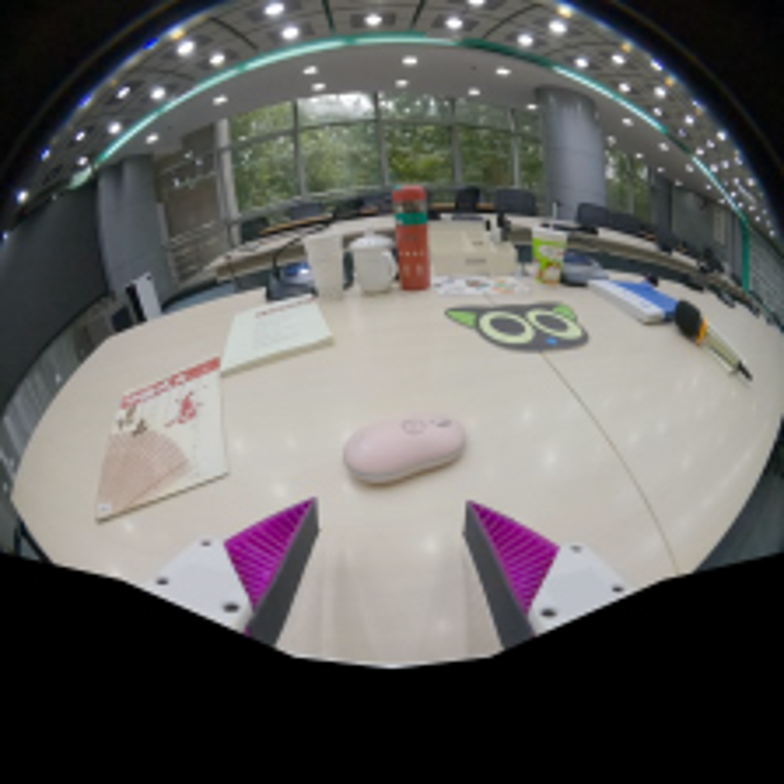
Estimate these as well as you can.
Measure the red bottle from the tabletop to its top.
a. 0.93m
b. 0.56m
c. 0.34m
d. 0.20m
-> d. 0.20m
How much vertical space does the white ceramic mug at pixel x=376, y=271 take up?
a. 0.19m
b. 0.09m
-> b. 0.09m
